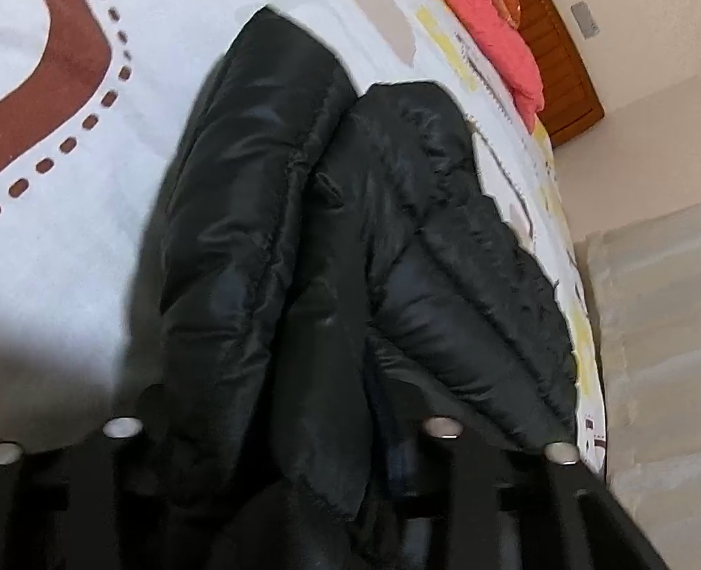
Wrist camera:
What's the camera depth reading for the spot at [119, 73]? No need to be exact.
10 centimetres.
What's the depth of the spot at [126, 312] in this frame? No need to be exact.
9 centimetres.
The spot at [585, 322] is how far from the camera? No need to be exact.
99 centimetres.
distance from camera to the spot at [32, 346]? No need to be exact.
7 centimetres.
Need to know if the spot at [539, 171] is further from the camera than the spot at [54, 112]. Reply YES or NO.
YES.
